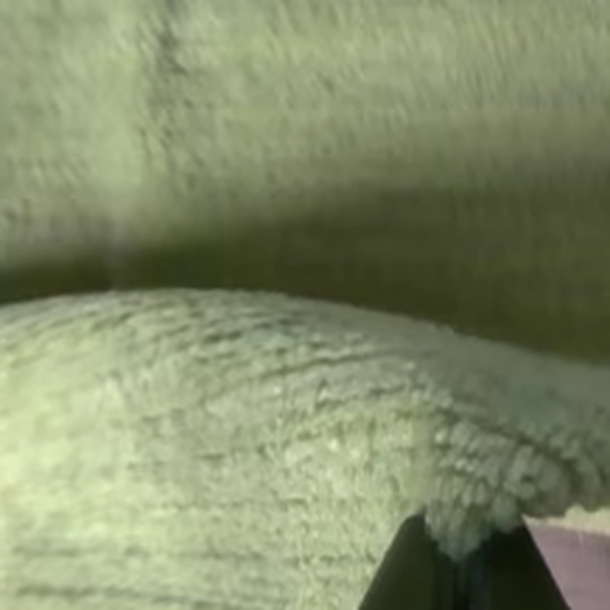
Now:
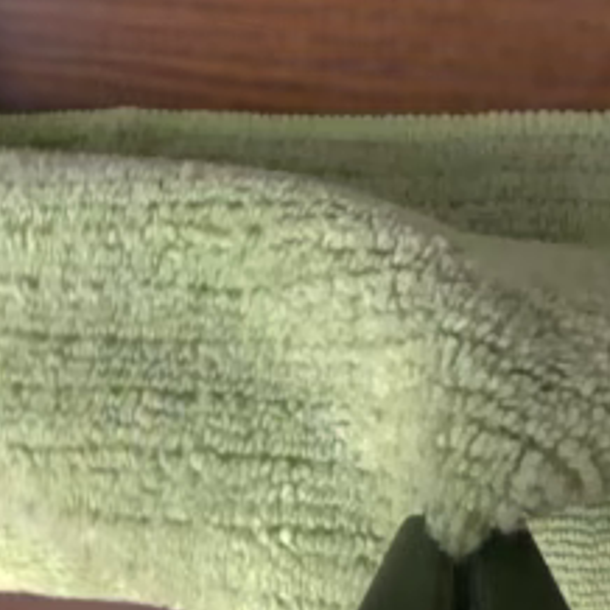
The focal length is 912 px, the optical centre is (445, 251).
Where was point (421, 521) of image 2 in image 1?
on the gripper
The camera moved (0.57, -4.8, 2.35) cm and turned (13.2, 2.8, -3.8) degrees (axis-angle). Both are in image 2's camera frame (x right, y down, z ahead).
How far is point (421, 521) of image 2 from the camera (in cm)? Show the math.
Same point in image 1: it moves with the camera, so can't triangulate
Depth by eye ≈ 8.9 cm
